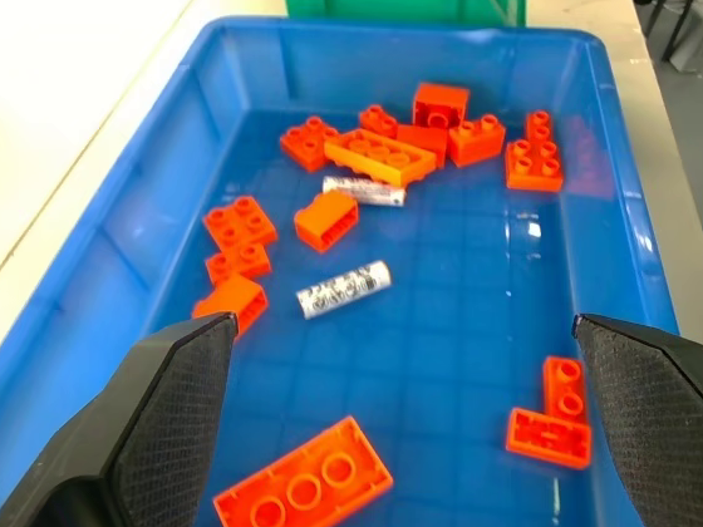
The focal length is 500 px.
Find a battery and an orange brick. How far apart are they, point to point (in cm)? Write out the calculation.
Battery: pixel (367, 280), depth ≈ 23.7 cm
Orange brick: pixel (308, 491), depth ≈ 18.5 cm
Gap across the image ≈ 8.4 cm
Depth gap = 23.7 - 18.5 = 5.2 cm
Straight-line distance = sqrt(gap across the image^2 + depth gap^2) = sqrt(8.4^2 + 5.2^2) = 9.9 cm
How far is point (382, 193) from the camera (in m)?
0.269
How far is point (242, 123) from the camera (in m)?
0.322
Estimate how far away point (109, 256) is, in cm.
21.0
